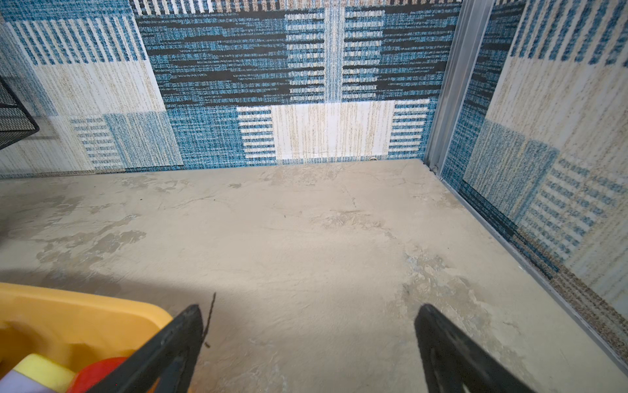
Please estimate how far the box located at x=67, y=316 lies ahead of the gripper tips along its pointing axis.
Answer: 43 mm in the pointing direction.
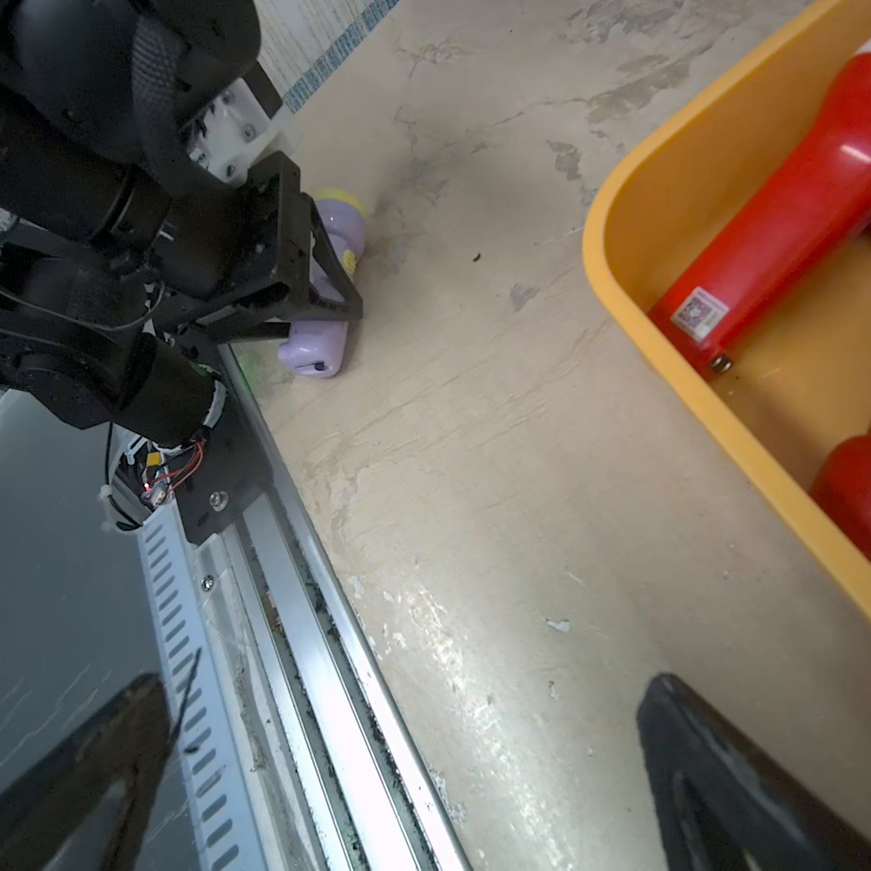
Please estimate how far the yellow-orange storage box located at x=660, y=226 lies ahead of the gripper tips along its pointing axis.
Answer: 168 mm in the pointing direction.
